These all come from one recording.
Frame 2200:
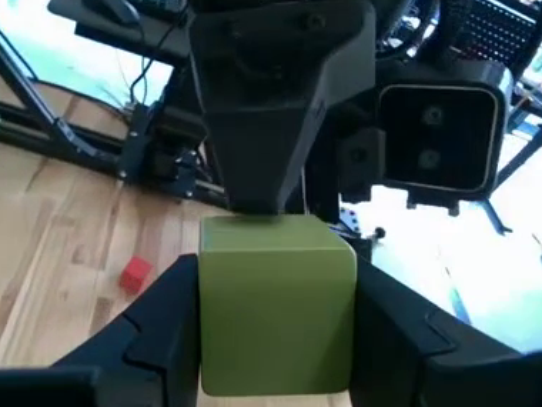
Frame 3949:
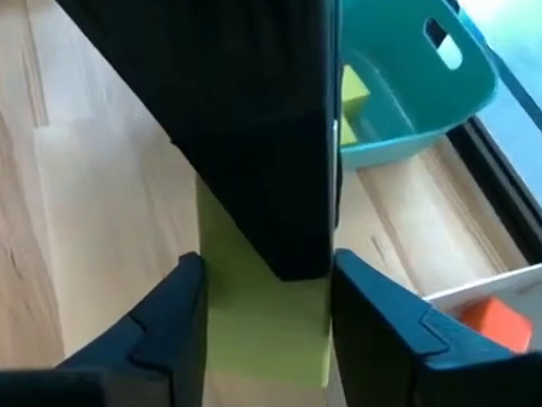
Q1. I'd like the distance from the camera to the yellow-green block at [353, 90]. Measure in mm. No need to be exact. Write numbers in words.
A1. three hundred fifty-one millimetres

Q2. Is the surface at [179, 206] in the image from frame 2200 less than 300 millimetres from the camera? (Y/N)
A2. N

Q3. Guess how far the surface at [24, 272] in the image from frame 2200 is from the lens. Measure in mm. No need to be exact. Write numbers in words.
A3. five hundred thirty-two millimetres

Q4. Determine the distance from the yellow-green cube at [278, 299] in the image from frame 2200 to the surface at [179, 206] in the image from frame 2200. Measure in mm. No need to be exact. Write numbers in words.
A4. six hundred sixty-eight millimetres

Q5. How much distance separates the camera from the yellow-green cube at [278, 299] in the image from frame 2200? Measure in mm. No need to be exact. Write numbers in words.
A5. eighty-seven millimetres

